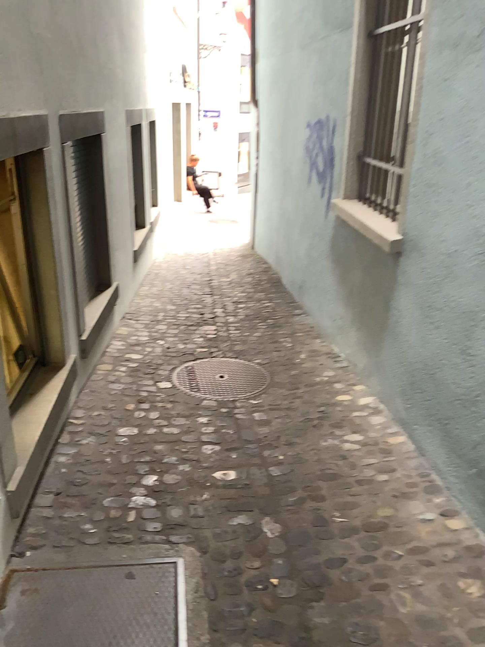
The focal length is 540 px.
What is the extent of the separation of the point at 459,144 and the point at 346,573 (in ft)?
6.02

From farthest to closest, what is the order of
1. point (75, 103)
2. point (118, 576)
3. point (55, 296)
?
point (75, 103) > point (55, 296) > point (118, 576)

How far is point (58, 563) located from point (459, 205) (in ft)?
7.18

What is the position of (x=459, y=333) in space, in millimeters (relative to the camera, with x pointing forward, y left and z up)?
(2350, -955, -75)

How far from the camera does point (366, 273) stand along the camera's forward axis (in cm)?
364

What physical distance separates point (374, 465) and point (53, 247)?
198 centimetres

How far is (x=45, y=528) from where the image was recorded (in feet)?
7.18

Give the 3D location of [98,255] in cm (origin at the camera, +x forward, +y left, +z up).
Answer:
(416, 111, 47)

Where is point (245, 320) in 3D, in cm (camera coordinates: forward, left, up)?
(487, -3, -4)

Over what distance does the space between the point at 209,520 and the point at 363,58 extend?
3257 millimetres

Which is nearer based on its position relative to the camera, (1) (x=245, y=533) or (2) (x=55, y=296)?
(1) (x=245, y=533)

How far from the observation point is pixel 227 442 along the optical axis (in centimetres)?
293

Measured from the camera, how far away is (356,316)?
12.6 feet

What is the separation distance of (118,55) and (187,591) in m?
4.23

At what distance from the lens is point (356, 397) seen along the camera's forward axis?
3.42 metres

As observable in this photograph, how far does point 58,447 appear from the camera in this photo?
275 centimetres

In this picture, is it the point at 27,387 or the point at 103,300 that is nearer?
the point at 27,387

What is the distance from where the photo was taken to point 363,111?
3.92 metres

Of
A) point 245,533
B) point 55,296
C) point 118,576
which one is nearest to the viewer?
point 118,576

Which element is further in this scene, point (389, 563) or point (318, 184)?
point (318, 184)

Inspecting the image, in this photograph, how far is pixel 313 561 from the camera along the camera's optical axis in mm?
2094

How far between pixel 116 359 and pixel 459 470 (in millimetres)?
2458

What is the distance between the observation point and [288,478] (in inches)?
103
